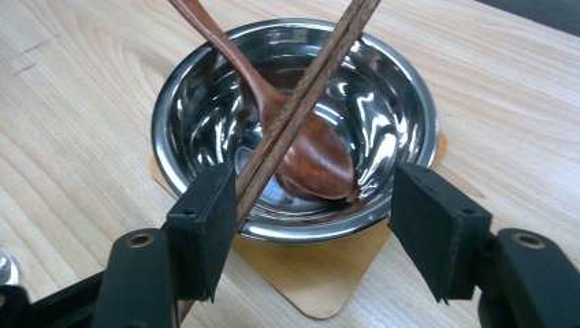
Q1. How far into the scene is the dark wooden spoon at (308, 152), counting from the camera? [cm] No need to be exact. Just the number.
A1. 16

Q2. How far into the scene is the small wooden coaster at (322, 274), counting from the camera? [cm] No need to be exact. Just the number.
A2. 15

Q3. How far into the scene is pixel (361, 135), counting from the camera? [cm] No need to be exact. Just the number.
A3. 17

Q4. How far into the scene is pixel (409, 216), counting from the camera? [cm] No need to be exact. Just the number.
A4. 9

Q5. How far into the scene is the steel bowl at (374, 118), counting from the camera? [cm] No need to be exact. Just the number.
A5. 17

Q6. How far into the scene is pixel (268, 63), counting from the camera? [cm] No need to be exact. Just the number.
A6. 18

